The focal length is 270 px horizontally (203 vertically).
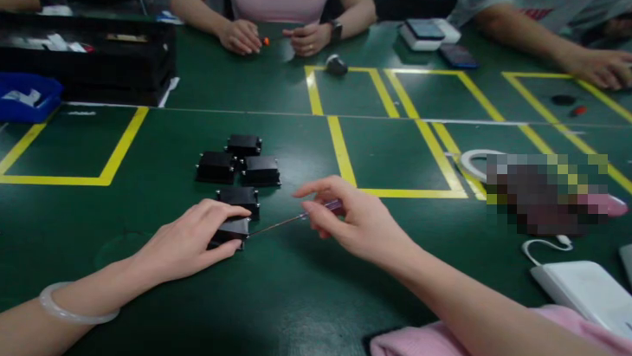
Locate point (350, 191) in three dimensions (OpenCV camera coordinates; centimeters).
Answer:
(2.9, 1.7, 25.8)

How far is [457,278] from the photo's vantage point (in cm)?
23.6

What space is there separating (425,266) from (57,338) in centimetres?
32.4

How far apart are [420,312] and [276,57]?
2.671 feet

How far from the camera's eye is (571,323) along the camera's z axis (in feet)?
0.91

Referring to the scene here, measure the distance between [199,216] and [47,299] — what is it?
0.17m

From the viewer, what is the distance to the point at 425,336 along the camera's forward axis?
244 mm

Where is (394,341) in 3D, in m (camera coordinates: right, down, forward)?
(0.076, 0.198, 0.233)

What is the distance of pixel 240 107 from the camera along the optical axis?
593mm

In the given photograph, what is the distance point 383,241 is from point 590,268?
0.28 metres

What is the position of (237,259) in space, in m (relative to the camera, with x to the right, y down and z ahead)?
(-0.090, 0.123, 0.293)

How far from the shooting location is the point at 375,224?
0.25 metres

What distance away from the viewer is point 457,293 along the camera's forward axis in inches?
9.04

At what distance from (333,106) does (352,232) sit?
469 mm

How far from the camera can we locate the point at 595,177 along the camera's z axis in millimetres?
550

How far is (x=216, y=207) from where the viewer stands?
0.927ft

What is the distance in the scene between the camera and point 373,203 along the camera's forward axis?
25.9cm
